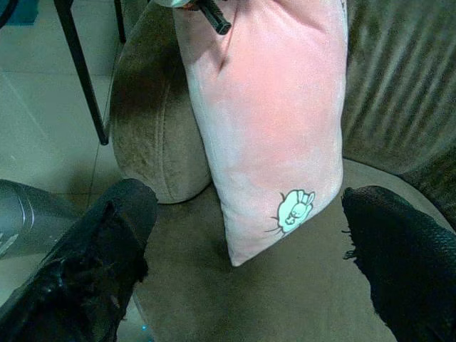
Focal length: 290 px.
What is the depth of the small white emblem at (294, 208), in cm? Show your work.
Physical span ~ 7.4 cm
Endpoints: (283, 233), (303, 190)
Span in pixels = sqrt((303 - 283)**2 + (233 - 190)**2) = 47 px
Depth = focal length * physical span / span in pixels = 290 * 7.4 / 47 = 45.7 cm
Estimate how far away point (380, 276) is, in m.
0.083
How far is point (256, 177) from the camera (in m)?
0.387
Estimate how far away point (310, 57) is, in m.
0.342
